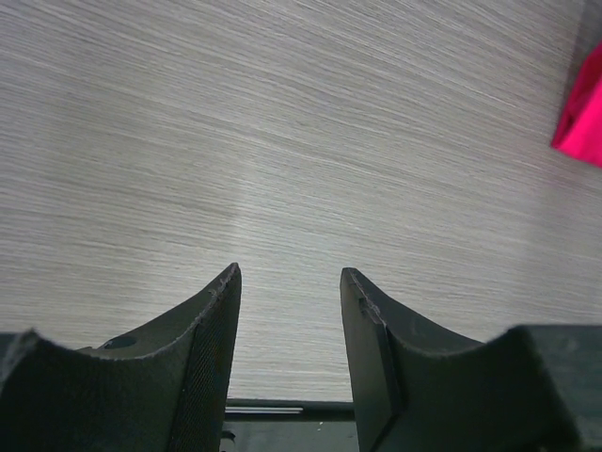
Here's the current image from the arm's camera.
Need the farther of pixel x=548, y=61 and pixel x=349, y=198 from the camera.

Pixel x=548, y=61.

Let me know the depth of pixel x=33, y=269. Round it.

26 cm.

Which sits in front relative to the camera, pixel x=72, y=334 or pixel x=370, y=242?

Pixel x=72, y=334.

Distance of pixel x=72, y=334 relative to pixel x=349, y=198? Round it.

25 cm.

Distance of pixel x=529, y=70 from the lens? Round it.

38 cm.

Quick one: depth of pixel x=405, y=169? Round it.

35 cm.

